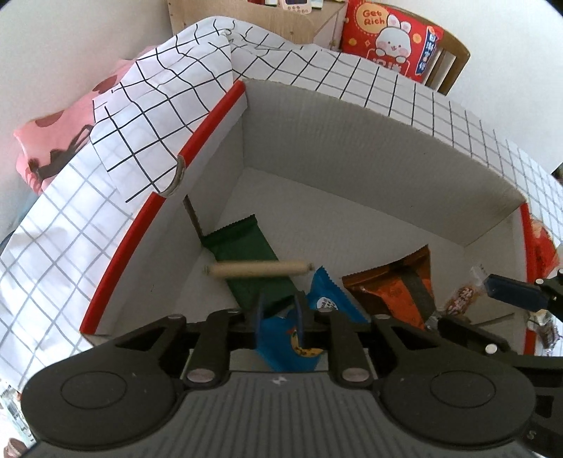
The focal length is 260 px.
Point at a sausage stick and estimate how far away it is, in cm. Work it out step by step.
Location: (259, 270)
Opposite edges: (206, 271), (313, 266)
Size in the image = √((313 - 206)² + (271 - 266)²) = 107 px
Actual size ≈ 9.2 cm
Distance from the camera = focal length × actual size / size in the image = 260 × 9.2 / 107 = 22.4 cm
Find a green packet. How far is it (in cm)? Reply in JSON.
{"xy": [246, 254], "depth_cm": 22.2}
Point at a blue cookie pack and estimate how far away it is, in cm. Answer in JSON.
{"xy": [324, 299], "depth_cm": 18.9}
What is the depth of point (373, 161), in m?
0.21
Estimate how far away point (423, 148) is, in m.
0.18
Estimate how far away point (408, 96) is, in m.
0.37
